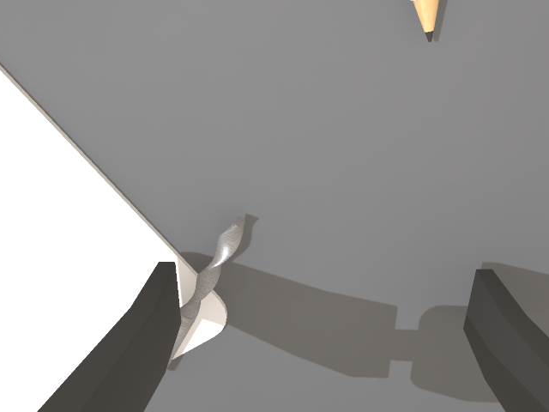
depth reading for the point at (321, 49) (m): 0.13
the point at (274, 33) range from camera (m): 0.13
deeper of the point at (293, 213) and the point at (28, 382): point at (28, 382)
